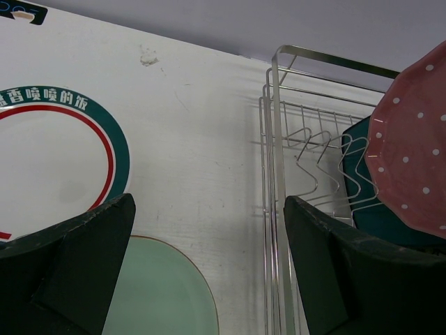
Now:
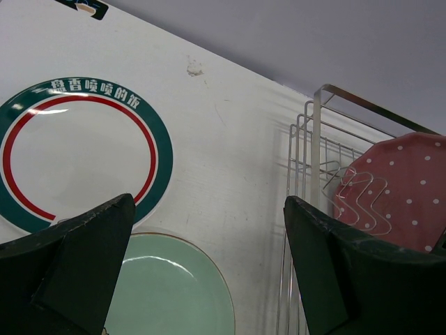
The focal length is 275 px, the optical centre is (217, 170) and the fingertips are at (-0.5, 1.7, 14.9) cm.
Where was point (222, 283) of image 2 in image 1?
[200, 279]
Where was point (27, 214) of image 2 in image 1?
out of view
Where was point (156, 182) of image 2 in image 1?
[115, 182]
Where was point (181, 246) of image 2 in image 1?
[153, 246]
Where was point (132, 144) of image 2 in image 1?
[87, 148]
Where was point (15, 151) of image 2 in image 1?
out of view
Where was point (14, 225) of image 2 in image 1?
out of view
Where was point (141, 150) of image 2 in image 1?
[96, 152]
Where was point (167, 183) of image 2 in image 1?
[126, 181]
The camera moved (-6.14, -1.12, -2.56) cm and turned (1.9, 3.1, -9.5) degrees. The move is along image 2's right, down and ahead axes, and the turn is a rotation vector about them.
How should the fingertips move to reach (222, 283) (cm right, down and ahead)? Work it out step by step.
Same point in image 1: (200, 279)
Lens distortion: small
With the camera's turn undone = (200, 279) rotated by (-1.9, -3.1, 9.5) degrees = (166, 285)
Shift in x = 166 − 222 = -56 px
Pixels from centre = 166 − 217 = -51 px
Depth = (focal length × move right − pixels from centre × move ahead) / shift = (275 × (-6.14) − (-51) × (-2.56)) / (-56) = (-1688.5 − 130.56) / (-56) = -1819.06 / (-56) = 32.5 cm
Right of the camera = (x − centre x) × depth / focal length = (222 − 217) × 32.5 / 275 = 0.6 cm
Down from the camera = (y − centre y) × depth / focal length = (283 − 170) × 32.5 / 275 = 13.4 cm
Offset = (right, down, depth) − fingertips = (0.6, 13.4, 32.5) − (-0.5, 1.7, 14.9) = (1.1, 11.7, 17.6) cm
Would closing now pinch that exact spot? no
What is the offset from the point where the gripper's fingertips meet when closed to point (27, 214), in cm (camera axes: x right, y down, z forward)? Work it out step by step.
Same point in image 1: out of view, so can't triangulate
Depth ≈ 27.7 cm
Right of the camera ≈ -19.5 cm
Down from the camera ≈ 4.6 cm
Offset = (right, down, depth) − fingertips = (-19.5, 4.6, 27.7) − (-0.5, 1.7, 14.9) = (-19.0, 2.9, 12.8) cm
Would closing now pinch that exact spot? no
